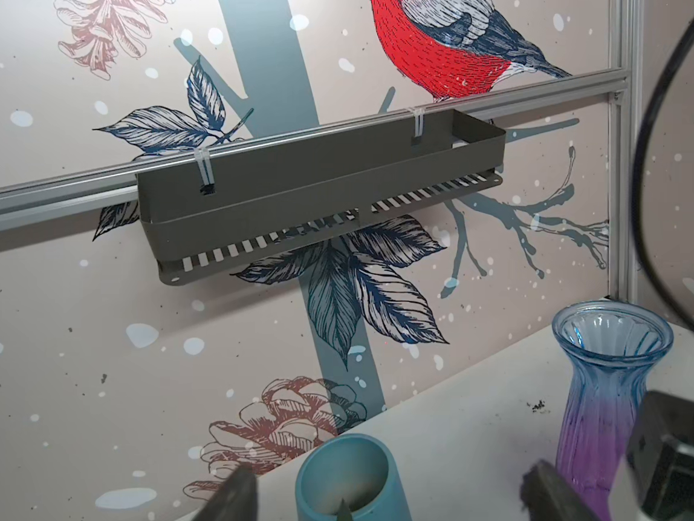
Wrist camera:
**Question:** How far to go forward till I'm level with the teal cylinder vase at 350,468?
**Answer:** around 152 millimeters

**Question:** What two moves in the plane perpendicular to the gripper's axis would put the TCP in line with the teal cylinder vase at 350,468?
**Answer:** 28 millimeters to the left / 201 millimeters down

